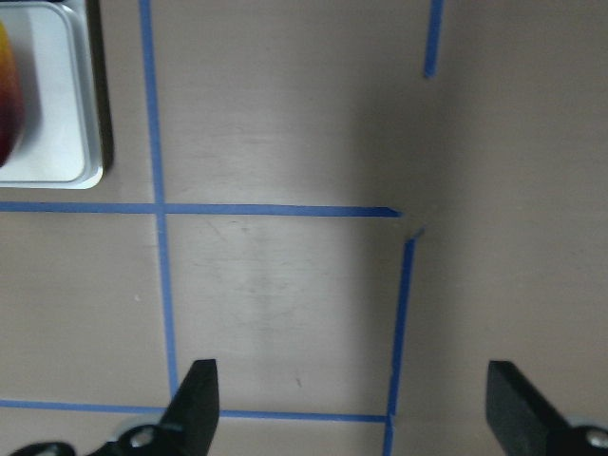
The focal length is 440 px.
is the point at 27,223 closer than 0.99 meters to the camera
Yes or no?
yes
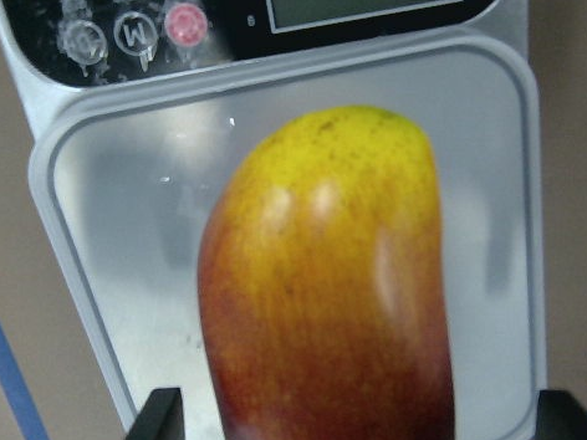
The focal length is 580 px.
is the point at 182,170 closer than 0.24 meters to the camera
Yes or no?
yes
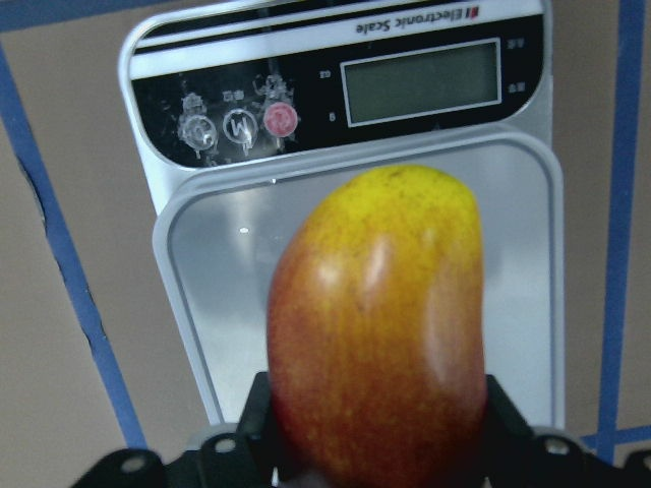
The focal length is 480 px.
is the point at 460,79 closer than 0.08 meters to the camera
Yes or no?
no
